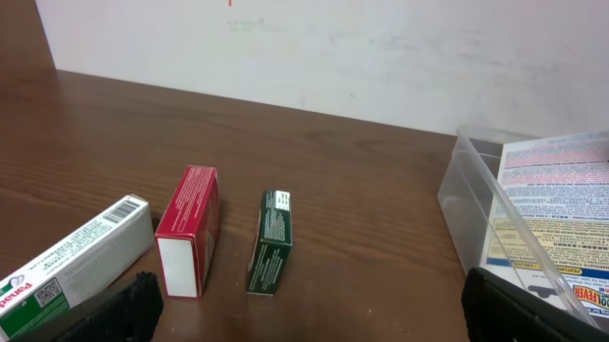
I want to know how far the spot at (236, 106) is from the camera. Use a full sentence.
Seen from the camera, the spot at (236, 106) lies at a depth of 58.6cm.
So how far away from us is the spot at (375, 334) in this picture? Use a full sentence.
The spot at (375, 334) sits 25.4cm from the camera.
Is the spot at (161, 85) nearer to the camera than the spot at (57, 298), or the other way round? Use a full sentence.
Between the spot at (57, 298) and the spot at (161, 85), the one more in the foreground is the spot at (57, 298).
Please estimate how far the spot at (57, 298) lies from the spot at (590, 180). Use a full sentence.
In the real scene, the spot at (57, 298) and the spot at (590, 180) are separated by 46.8cm, point to point.
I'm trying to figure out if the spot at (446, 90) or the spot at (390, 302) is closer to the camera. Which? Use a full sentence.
For the spot at (446, 90) versus the spot at (390, 302), closer to the camera is the spot at (390, 302).
